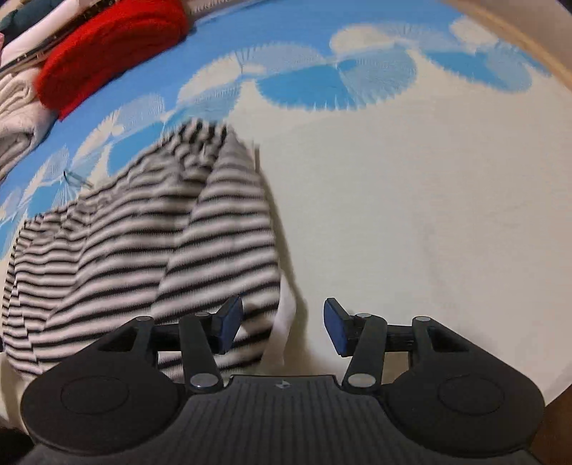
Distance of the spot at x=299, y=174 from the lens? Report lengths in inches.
10.6in

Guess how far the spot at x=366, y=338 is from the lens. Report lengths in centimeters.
7.8cm

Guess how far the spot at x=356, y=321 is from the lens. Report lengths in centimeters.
9.4cm

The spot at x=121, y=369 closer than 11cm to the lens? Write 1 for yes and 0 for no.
1

